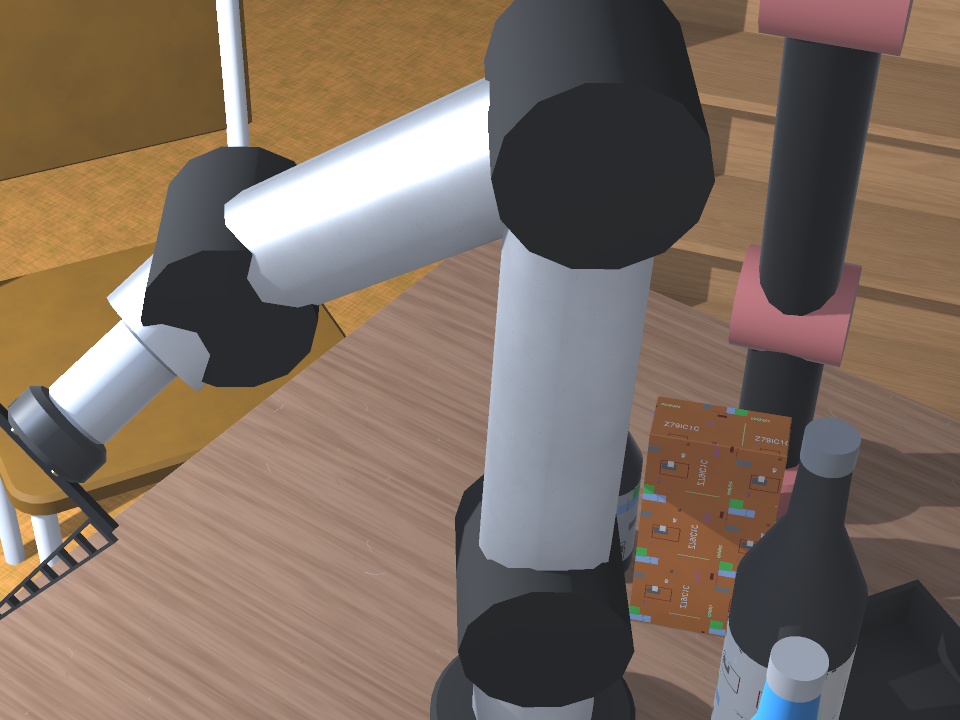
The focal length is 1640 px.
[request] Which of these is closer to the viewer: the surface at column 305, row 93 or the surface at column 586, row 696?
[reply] surface at column 586, row 696
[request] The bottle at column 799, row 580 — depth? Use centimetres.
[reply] 91.3
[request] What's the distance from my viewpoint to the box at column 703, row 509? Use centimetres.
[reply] 109.2
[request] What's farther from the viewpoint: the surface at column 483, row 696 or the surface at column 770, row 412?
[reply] surface at column 770, row 412
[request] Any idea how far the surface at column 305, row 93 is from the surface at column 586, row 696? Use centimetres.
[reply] 253.7
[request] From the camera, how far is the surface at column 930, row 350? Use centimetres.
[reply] 236.4
